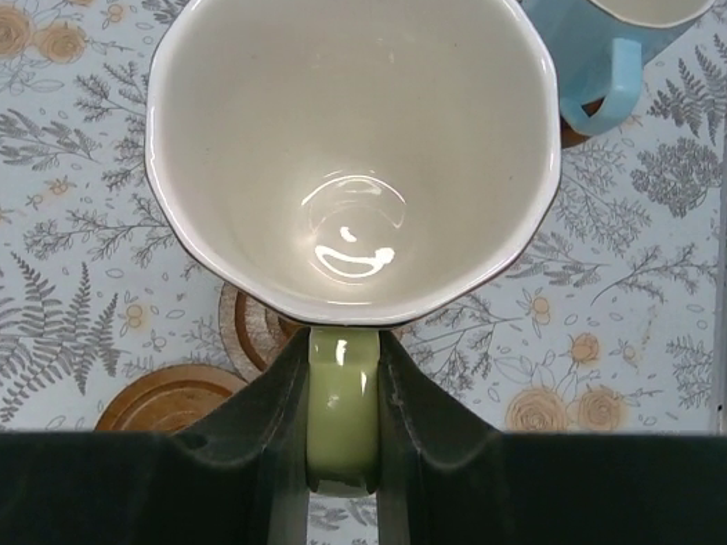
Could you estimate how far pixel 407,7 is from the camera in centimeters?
approx. 12.2 centimetres
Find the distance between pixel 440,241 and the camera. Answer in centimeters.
approx. 14.4 centimetres
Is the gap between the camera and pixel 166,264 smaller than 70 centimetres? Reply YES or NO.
YES
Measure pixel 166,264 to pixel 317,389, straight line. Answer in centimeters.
approx. 24.7 centimetres
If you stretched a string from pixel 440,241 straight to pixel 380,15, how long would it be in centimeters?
approx. 5.7 centimetres
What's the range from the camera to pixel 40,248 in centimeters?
approx. 32.4 centimetres
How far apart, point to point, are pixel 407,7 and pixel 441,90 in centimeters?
approx. 2.1 centimetres
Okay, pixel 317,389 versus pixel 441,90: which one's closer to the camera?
pixel 317,389
